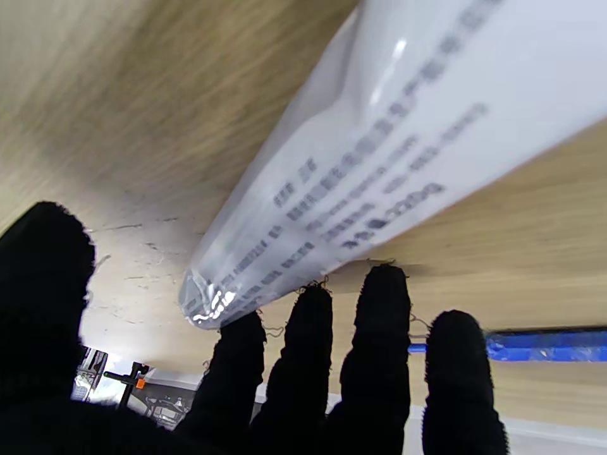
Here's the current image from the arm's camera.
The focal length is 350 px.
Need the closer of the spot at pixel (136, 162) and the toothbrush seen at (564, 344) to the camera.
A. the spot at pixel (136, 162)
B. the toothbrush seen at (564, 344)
A. the spot at pixel (136, 162)
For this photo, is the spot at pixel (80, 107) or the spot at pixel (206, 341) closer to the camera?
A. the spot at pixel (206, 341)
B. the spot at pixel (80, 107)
B. the spot at pixel (80, 107)
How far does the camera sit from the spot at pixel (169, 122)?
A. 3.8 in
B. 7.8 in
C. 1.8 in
A. 3.8 in
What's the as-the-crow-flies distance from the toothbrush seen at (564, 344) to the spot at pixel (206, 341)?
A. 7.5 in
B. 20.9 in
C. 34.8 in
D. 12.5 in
D. 12.5 in
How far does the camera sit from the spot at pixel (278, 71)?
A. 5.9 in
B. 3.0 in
B. 3.0 in
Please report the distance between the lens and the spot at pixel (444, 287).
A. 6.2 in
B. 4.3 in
A. 6.2 in
